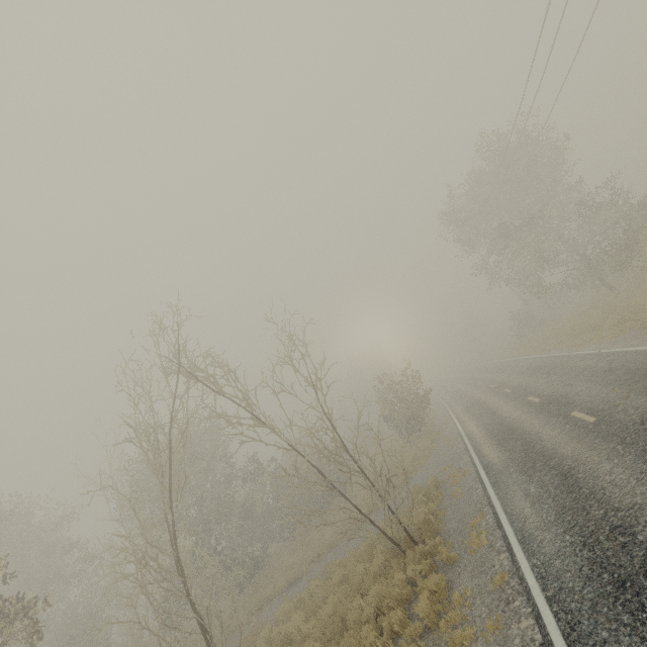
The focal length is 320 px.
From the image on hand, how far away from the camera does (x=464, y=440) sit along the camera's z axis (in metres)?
17.2

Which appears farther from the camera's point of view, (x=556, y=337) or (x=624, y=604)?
(x=556, y=337)

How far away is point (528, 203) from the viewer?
85.5ft

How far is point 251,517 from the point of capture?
23.0 metres

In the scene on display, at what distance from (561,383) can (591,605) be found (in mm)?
11225

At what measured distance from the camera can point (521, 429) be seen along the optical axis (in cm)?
1264

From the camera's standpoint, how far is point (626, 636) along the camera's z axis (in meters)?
4.15

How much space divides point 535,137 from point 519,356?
1728cm

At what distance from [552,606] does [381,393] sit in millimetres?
21536

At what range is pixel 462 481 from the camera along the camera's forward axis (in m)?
12.9

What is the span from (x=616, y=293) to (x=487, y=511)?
19138 millimetres

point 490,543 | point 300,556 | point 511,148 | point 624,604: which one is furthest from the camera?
point 511,148

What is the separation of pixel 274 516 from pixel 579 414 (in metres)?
21.9

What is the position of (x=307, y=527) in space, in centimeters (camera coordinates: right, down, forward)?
(-121, 1572, 2497)

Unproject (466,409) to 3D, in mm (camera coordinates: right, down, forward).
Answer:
(10253, 6195, 23188)

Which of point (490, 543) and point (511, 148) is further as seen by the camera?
point (511, 148)

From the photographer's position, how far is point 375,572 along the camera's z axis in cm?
1062

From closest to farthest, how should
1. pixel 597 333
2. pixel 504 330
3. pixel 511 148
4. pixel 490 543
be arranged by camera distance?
pixel 490 543 < pixel 597 333 < pixel 511 148 < pixel 504 330

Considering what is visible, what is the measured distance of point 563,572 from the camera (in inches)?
223

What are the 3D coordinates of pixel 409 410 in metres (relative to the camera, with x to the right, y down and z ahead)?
(6.55, 6.63, 24.53)

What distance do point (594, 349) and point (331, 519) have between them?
1841cm

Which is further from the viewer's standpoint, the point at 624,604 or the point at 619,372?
the point at 619,372
